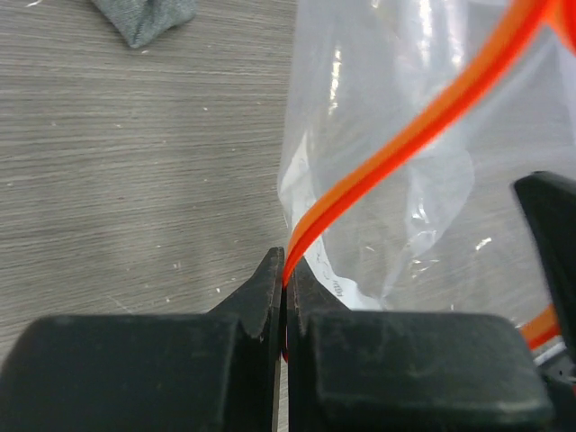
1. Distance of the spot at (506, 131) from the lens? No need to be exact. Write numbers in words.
four hundred fifty-one millimetres
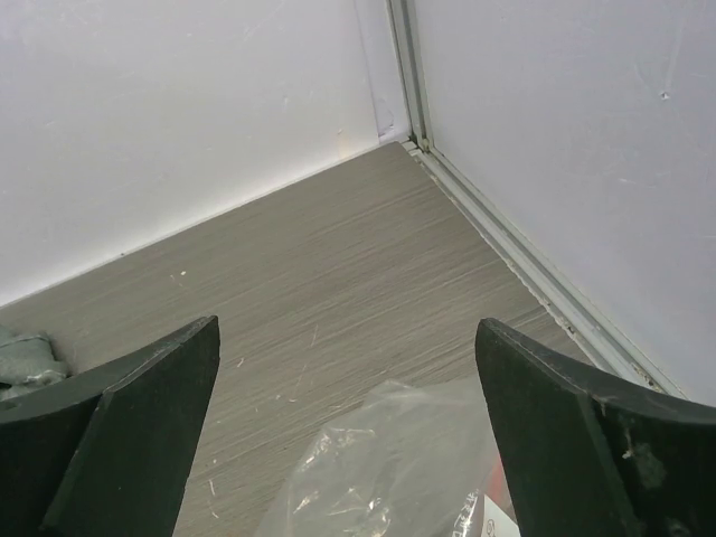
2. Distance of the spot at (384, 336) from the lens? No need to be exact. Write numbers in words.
four hundred eighty-three millimetres
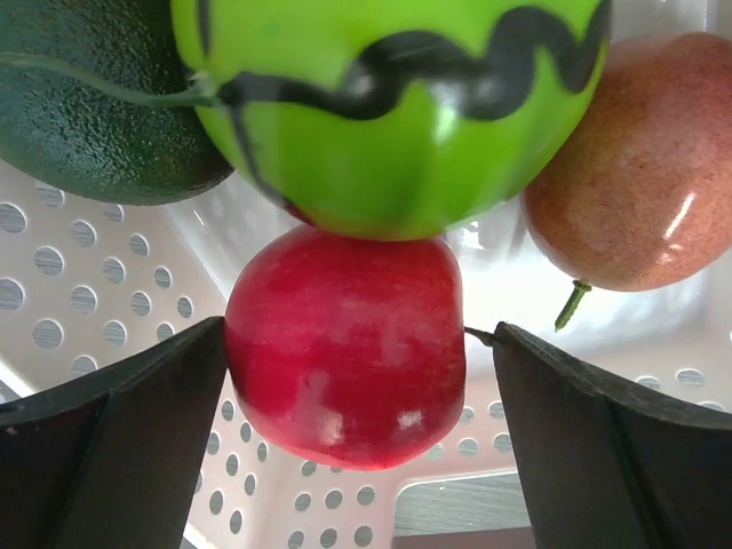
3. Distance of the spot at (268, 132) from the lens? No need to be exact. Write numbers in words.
seventy-eight millimetres
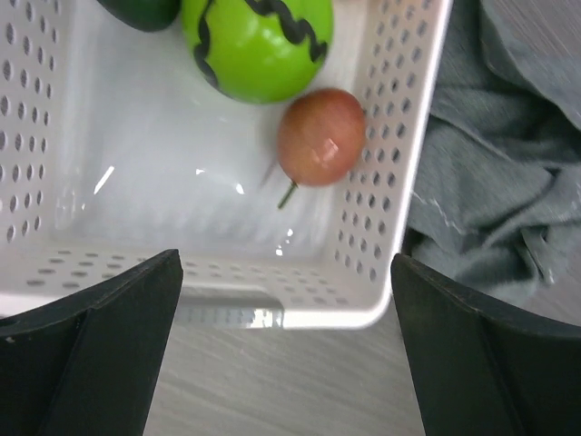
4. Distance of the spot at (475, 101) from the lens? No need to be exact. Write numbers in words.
two hundred eighty-two millimetres
